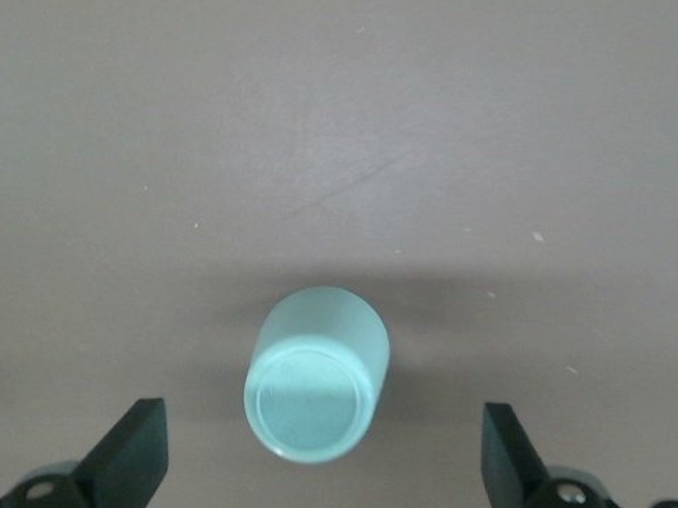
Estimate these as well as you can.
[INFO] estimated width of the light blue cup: 5.8 centimeters
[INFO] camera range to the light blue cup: 22.6 centimeters
